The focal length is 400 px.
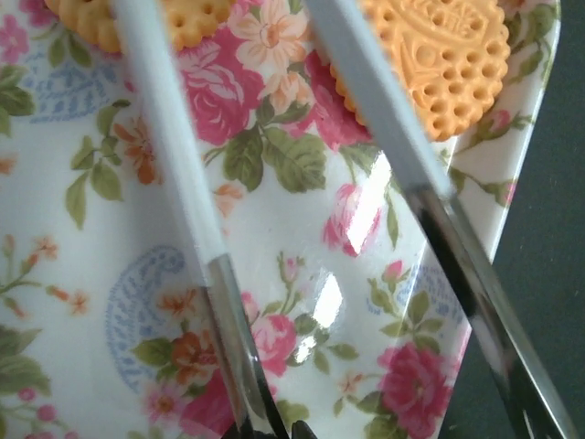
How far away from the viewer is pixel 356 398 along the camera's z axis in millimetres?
118

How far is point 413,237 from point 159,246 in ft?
0.233

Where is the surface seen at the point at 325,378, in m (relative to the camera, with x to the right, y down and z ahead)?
(0.009, 0.046, 0.115)

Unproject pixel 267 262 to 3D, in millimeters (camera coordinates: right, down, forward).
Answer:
(-7, 12, 108)

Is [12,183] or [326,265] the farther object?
[326,265]

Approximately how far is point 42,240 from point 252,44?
0.072 m

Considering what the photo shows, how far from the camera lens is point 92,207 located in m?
0.095

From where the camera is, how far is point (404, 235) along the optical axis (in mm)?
117

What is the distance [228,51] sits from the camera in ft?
0.328

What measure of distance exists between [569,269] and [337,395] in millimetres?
87

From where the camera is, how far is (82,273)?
0.316 ft

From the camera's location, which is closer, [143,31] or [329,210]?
[143,31]

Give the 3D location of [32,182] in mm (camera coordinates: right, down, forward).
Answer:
(-62, -9, 91)

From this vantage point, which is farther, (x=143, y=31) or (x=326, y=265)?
(x=326, y=265)

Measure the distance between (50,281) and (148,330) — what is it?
0.027 meters

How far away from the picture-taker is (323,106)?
0.107m

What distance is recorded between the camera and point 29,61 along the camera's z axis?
0.089 meters

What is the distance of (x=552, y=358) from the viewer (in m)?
0.137

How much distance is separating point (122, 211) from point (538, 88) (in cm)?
11.1

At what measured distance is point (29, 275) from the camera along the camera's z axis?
0.093 m

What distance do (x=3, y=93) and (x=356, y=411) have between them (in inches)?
4.94
